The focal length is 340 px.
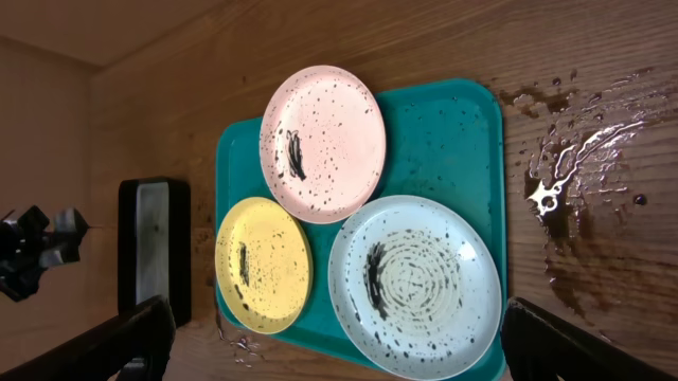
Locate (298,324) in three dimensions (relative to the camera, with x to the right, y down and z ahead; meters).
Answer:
(-0.050, 0.180, 0.455)

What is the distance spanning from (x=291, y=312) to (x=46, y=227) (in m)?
0.407

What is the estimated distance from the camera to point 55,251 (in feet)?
1.569

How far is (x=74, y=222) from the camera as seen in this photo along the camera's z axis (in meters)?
0.505

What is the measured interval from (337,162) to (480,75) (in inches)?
7.02

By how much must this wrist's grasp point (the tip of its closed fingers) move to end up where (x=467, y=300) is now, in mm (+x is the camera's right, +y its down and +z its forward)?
(127, 73, 236)

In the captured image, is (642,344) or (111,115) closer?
(642,344)

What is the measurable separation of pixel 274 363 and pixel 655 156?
0.482 meters

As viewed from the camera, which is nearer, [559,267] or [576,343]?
[576,343]

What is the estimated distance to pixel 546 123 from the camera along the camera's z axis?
0.303m

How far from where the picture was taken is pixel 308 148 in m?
0.435

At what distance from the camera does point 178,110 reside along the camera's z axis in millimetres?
633

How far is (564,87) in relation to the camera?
0.970 feet

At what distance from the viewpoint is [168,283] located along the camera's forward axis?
0.572 metres

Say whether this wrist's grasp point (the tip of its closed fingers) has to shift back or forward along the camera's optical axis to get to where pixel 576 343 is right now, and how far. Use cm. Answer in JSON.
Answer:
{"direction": "back", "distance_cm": 2.8}

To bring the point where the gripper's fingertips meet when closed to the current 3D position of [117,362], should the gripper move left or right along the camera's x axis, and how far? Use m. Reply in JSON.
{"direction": "left", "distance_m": 0.046}

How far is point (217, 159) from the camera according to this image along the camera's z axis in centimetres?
53.7

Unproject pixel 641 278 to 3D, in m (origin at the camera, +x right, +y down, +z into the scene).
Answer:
(0.237, 0.070, 0.265)

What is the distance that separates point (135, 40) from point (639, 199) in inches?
33.25

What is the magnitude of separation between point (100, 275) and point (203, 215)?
43.8 cm

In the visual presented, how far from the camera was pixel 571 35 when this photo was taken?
29.3cm

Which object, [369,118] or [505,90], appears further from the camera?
[369,118]

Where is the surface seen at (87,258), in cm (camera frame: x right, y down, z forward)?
(-62.5, 17.6, 85.6)

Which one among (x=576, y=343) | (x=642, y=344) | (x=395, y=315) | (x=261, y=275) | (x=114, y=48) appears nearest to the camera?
(x=576, y=343)

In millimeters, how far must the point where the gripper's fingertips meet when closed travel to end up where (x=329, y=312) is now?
352

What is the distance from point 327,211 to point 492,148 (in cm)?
19.8

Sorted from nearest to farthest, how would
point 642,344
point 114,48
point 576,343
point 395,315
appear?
point 576,343
point 642,344
point 395,315
point 114,48
